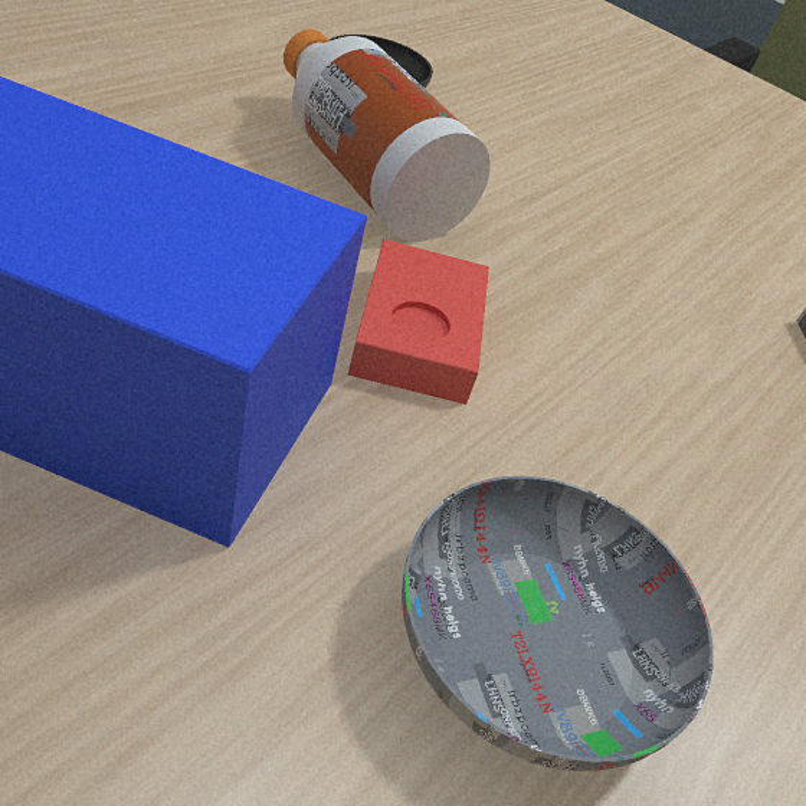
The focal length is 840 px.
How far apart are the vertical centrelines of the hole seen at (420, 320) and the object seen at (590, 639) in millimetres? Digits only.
145

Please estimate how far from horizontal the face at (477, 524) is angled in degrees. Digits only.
46

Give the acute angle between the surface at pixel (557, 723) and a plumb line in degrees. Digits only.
90

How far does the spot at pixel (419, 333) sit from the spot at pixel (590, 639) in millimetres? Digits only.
147

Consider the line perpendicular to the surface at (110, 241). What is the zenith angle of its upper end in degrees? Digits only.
0

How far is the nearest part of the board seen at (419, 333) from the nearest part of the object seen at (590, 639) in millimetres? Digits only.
61

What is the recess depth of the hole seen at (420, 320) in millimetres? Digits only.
4

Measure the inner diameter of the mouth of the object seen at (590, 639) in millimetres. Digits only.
101

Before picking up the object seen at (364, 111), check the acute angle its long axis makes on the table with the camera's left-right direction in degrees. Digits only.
58

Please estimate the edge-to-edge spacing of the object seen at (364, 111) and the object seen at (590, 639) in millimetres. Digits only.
171

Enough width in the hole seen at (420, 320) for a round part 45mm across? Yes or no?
No.

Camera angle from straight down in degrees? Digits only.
46

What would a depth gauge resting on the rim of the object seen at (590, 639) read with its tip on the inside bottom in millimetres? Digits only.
24

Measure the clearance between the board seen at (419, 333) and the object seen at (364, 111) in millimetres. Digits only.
19

